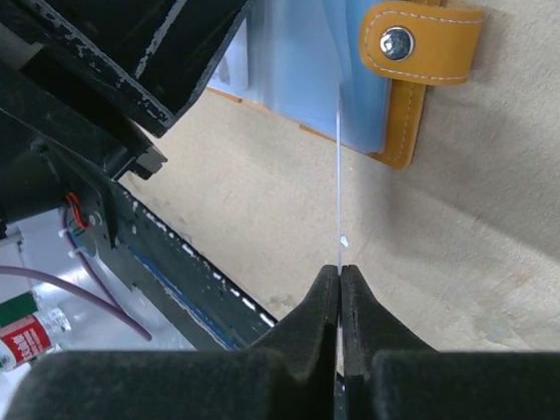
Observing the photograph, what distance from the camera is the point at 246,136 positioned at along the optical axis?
0.798 feet

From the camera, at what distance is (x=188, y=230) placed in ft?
1.118

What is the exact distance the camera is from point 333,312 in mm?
100

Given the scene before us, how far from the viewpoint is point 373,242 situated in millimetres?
202

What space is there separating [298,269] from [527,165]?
148 mm

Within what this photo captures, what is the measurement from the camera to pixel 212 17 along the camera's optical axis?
163 mm

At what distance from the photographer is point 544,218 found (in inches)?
5.37

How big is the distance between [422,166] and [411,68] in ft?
0.165

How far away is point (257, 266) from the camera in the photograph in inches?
11.28

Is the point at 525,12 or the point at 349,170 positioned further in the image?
the point at 349,170

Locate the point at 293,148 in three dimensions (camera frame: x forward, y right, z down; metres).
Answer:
(0.220, 0.007, -0.030)

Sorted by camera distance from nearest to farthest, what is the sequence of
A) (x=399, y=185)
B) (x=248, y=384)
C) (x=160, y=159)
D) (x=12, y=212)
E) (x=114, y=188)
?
(x=248, y=384) < (x=160, y=159) < (x=399, y=185) < (x=114, y=188) < (x=12, y=212)

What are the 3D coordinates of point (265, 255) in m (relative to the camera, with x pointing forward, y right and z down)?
(0.275, -0.008, 0.028)

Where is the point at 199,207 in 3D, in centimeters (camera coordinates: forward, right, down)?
(31.4, -5.4, -0.1)

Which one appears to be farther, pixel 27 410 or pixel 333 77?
pixel 333 77

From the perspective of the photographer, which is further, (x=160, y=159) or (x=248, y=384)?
(x=160, y=159)

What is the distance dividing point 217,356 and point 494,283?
0.154 meters

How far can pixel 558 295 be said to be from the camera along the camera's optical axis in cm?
14.2

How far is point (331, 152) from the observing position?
0.201 meters

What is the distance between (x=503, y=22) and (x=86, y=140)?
0.129 metres

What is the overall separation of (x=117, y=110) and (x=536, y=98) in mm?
133

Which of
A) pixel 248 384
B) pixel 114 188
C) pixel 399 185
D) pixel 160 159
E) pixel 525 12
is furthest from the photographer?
pixel 114 188

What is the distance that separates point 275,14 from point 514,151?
0.354 ft
